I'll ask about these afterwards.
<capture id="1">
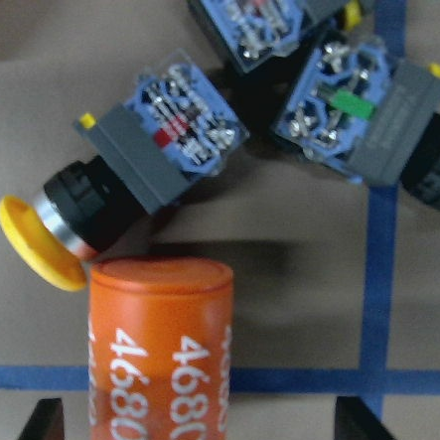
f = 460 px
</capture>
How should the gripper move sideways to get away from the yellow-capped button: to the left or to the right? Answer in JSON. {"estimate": "right"}
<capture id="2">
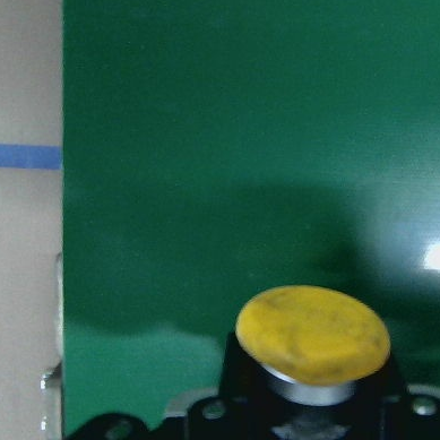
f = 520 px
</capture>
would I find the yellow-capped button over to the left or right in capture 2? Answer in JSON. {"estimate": "right"}
